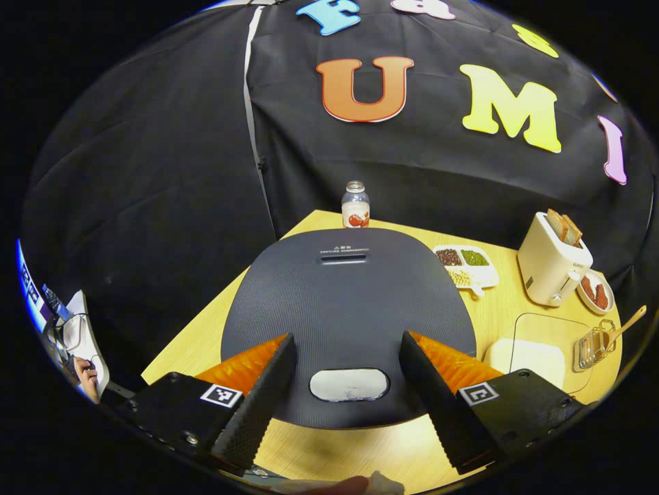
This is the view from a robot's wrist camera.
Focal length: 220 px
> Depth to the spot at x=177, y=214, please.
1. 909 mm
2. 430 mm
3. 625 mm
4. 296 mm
3.
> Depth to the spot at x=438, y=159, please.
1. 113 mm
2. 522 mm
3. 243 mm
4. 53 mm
2.
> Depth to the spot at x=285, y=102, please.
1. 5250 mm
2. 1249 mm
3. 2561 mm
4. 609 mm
4.
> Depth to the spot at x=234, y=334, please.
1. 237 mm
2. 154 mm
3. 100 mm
2.
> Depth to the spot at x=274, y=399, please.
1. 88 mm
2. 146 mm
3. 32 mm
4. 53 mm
1.
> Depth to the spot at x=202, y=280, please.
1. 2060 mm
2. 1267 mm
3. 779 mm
3.
